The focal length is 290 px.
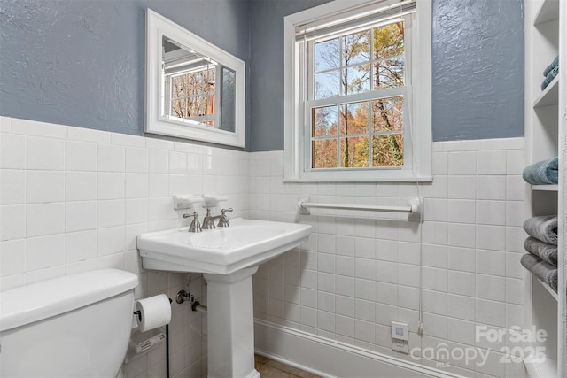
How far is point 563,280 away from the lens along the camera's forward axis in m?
0.73

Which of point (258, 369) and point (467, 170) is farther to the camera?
point (258, 369)

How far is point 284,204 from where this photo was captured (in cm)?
180

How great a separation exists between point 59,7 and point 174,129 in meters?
0.59

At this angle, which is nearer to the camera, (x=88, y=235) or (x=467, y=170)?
(x=88, y=235)

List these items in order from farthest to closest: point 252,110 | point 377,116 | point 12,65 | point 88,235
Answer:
point 252,110 → point 377,116 → point 88,235 → point 12,65

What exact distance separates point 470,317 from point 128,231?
1.57 m

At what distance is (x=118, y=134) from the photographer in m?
1.20

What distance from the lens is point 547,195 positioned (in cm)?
115

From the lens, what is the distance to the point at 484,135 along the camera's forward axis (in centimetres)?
128

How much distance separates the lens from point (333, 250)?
5.38 feet

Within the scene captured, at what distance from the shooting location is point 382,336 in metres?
1.50

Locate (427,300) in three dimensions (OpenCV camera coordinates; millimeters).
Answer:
(702, 544, 1403)

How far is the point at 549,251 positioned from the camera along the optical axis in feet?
2.97

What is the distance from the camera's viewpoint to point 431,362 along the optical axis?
1.39 meters

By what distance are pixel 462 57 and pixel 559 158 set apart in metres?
0.78

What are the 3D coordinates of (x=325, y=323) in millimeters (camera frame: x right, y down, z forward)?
(242, 774, 1655)

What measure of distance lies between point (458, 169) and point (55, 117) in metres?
1.65

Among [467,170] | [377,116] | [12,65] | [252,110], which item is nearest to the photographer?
[12,65]

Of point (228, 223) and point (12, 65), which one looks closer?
point (12, 65)

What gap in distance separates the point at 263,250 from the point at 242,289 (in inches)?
12.3

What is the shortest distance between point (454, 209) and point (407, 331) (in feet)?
2.13

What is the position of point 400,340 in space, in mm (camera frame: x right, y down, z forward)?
(590, 767, 1457)
